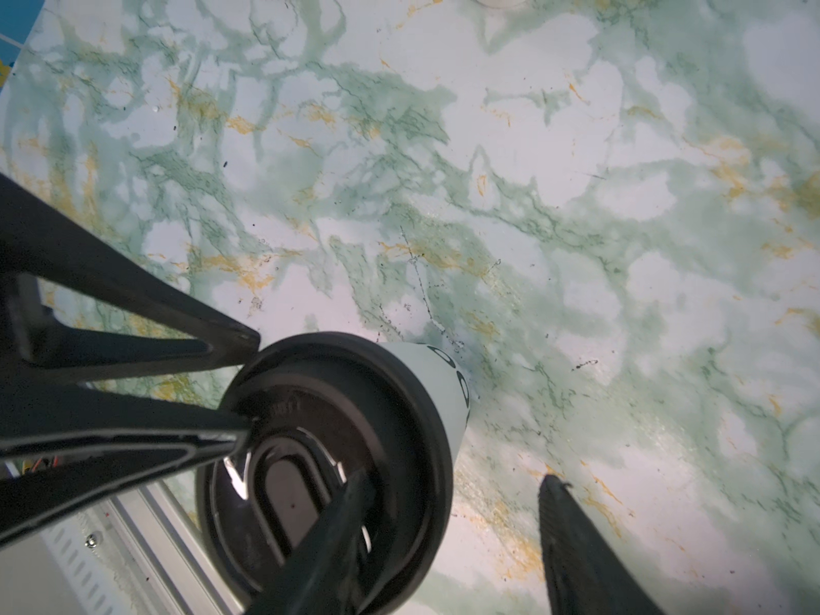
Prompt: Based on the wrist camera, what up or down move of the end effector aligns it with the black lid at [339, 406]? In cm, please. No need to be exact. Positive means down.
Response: -2

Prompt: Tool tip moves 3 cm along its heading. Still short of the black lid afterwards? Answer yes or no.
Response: No.

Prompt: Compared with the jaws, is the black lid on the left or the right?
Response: left

